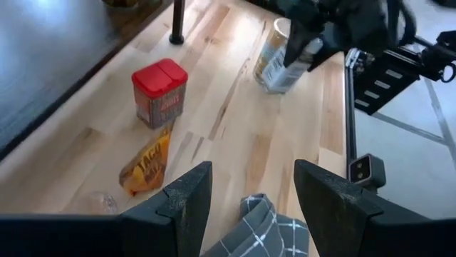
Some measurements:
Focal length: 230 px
(1) If one arm comes in from the left edge of the photo and another from the right, which arm is farther from the red-lidded spice tin at pixel (159, 81), right or left?
Solution: right
(2) To keep a napkin apart from the red-lidded spice tin at pixel (159, 81), which side of the photo, left or right, should it be placed on?
Solution: right
